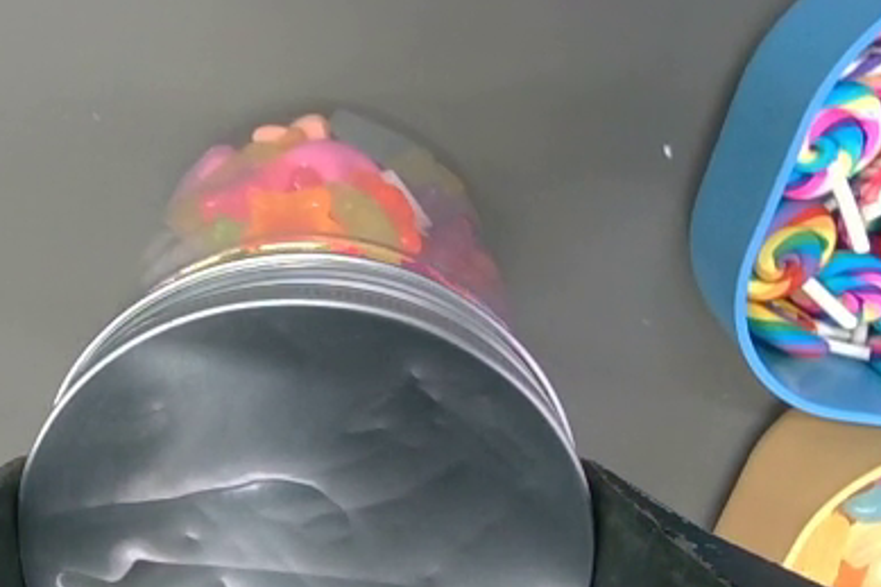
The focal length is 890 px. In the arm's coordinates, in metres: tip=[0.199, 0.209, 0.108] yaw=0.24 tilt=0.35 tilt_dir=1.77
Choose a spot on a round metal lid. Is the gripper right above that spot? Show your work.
Round metal lid: pixel (309, 529)
Spot straight below the gripper: (308, 481)
Gap right in the image ≈ 0.001 m
Gap up in the image ≈ 0.012 m, after correcting for the viewing angle (in raw pixels, the point is below the landing spot)
Image right, in the arm's axes = (cos(yaw), sin(yaw)) = (cos(0.24), sin(0.24)) = (0.971, 0.238)
Image up, in the arm's axes = (-sin(yaw), cos(yaw)) = (-0.238, 0.971)
Move = gap right × image right + gap up × image up = 0.001 × (0.971, 0.238) + 0.012 × (-0.238, 0.971) = (-0.002, 0.012) m
Target = tip + move = (0.199, 0.209) + (-0.002, 0.012) = (0.197, 0.221) m
Distance to move = √((-0.002)² + 0.012²) = 0.012 m
Lined up (within 0.02 m)? 0.012 < 0.02, so yes
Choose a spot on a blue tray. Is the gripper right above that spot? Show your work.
Blue tray: pixel (857, 3)
Spot straight below the gripper: (308, 481)
Gap right in the image ≈ 0.109 m
Gap up in the image ≈ 0.067 m
Image right, in the arm's axes = (cos(yaw), sin(yaw)) = (cos(0.24), sin(0.24)) = (0.971, 0.238)
Image up, in the arm's axes = (-sin(yaw), cos(yaw)) = (-0.238, 0.971)
Move = gap right × image right + gap up × image up = 0.109 × (0.971, 0.238) + 0.067 × (-0.238, 0.971) = (0.090, 0.091) m
Target = tip + move = (0.199, 0.209) + (0.090, 0.091) = (0.289, 0.300) m
Distance to move = √(0.090² + 0.091²) = 0.128 m
Lined up (within 0.02 m)? 0.128 ≥ 0.02, so no
